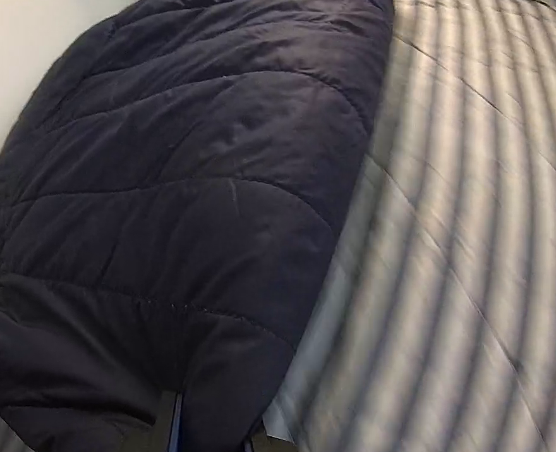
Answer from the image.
<question>From the camera, how far is the surface at (441, 100)?
[a] 0.16 metres [b] 0.24 metres</question>
<answer>b</answer>
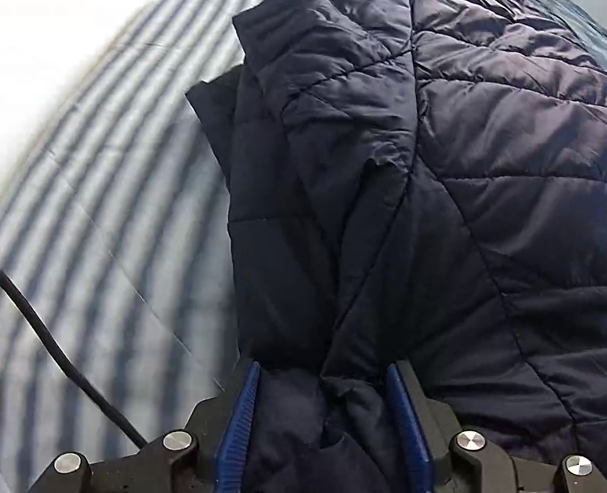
<question>From the camera, how far is the surface at (156, 136)?
[a] 0.51 metres [b] 0.24 metres</question>
<answer>b</answer>
